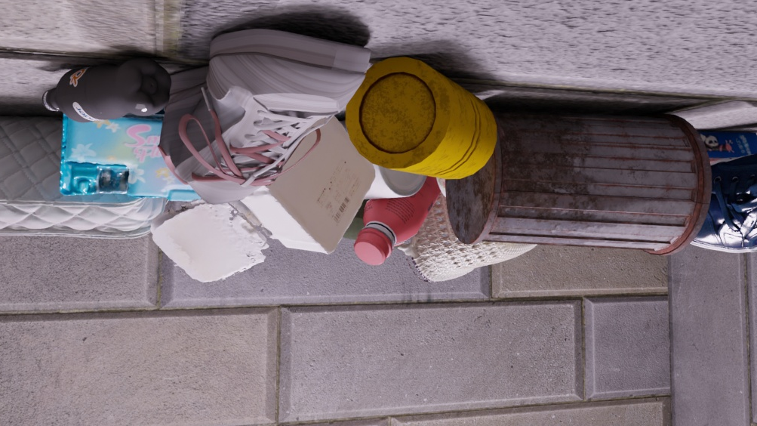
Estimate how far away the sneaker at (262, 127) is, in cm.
43.6
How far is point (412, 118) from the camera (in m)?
0.461
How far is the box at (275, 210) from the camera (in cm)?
56.2
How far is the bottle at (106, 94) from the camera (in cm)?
45.3
